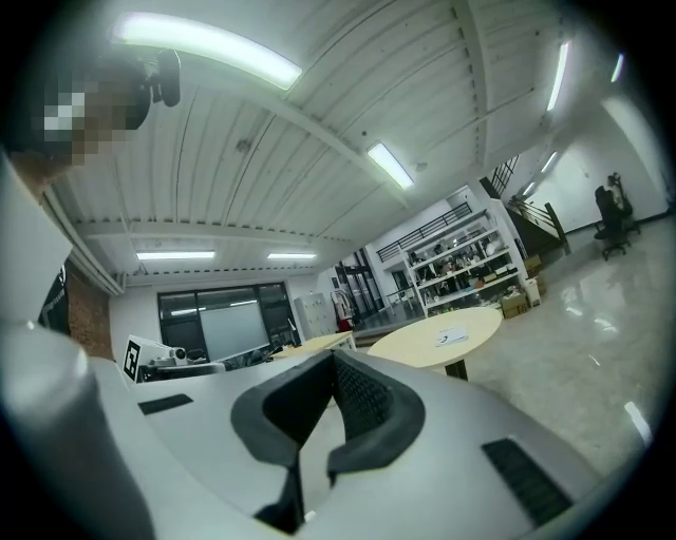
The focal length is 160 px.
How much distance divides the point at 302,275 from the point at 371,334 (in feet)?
9.915

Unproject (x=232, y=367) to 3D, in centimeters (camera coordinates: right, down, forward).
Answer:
(-259.0, 244.3, 334.2)

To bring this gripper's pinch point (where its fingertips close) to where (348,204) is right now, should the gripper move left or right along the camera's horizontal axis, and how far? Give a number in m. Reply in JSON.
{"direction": "right", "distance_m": 0.269}

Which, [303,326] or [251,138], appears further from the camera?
[303,326]

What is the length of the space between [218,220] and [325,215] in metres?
1.908

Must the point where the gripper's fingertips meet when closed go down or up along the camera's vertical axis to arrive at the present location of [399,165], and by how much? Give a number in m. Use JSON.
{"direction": "up", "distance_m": 1.413}

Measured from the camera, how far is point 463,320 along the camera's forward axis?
3.187ft

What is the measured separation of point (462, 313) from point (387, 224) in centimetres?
330.7

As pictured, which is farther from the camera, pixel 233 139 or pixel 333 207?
pixel 333 207

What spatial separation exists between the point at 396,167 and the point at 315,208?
150.1 cm

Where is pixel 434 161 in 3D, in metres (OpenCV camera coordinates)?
(1.792, -1.976, 2.248)

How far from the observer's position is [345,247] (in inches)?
188.85

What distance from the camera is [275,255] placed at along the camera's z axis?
10.078 feet

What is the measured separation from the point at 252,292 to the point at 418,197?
16.894 ft

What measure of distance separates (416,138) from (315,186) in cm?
164.0

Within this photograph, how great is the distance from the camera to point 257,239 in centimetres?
264.3

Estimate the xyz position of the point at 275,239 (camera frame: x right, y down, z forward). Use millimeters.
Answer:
(-1113, -612, 2888)

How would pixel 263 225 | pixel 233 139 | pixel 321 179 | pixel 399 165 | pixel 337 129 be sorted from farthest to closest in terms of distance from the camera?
pixel 263 225
pixel 321 179
pixel 399 165
pixel 337 129
pixel 233 139

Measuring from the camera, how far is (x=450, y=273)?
103.87 inches

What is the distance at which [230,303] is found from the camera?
3.940 meters

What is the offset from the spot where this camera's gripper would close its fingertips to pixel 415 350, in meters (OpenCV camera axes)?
(0.508, 0.430, 0.760)

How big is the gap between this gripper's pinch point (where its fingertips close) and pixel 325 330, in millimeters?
4971

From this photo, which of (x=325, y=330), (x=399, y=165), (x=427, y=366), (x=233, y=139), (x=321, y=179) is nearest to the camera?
(x=427, y=366)

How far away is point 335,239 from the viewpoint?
4.256 m

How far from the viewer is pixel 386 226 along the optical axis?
4016mm

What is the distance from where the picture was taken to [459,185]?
2.696 m
